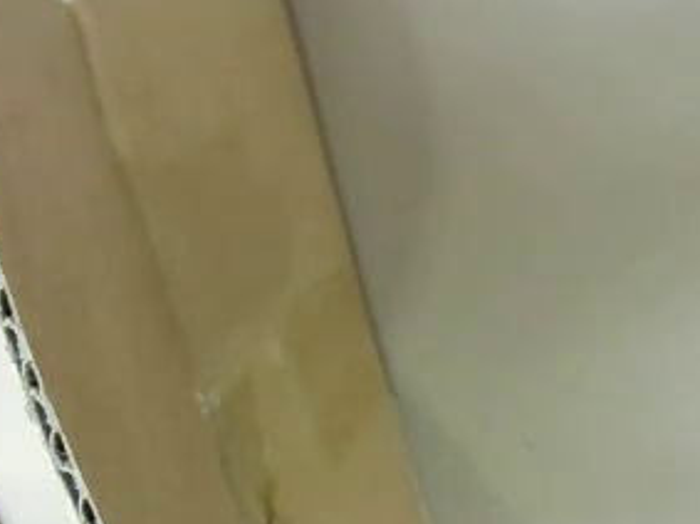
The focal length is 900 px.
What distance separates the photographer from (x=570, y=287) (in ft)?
0.85

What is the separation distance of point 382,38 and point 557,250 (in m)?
0.08

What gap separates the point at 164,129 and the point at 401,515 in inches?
6.14

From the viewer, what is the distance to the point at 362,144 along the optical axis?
0.883 ft

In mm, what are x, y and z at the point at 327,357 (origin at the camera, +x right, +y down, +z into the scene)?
(-6, 27, 252)

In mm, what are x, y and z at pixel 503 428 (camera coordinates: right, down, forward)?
(49, 53, 282)

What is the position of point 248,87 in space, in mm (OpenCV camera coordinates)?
(-27, -46, 232)

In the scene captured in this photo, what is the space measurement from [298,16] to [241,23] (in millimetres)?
35

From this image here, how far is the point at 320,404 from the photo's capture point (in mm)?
243

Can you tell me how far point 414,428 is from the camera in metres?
0.29

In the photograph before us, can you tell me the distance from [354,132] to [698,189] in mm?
101

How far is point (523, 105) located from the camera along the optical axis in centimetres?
24.7

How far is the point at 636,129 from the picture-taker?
0.775 feet

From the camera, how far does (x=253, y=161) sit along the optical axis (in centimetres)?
22.9

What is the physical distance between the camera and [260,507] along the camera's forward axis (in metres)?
0.20

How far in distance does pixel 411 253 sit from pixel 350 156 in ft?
0.12

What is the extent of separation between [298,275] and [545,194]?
0.07m

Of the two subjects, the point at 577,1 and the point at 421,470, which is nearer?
the point at 577,1

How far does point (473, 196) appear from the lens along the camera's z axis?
26.1 centimetres

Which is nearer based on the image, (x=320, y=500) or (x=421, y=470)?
(x=320, y=500)
